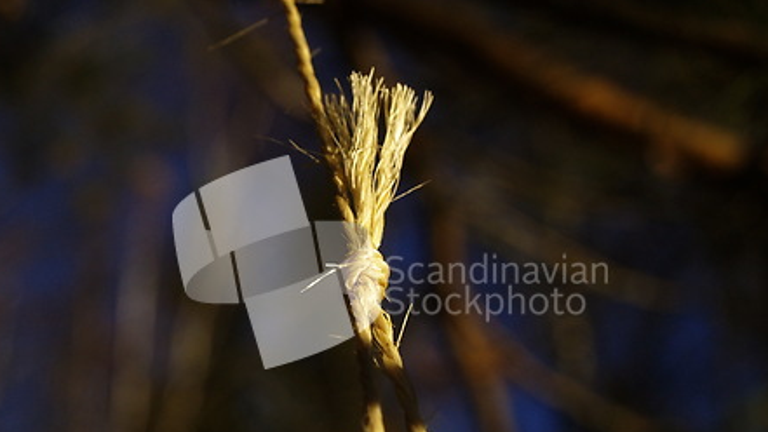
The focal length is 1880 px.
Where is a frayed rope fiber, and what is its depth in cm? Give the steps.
Pixel: (370, 175)
Edges: (361, 328), (373, 72)
Size in the image = √((373 - 361)² + (328 - 72)²) = 256 px
Physical size ≈ 4.0 cm
Distance from the camera = focal length · physical size / size in the image = 1880 · 4.0 / 256 = 29.4 cm
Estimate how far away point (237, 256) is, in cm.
33.9
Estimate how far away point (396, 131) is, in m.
0.301
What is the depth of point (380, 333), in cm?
27.9
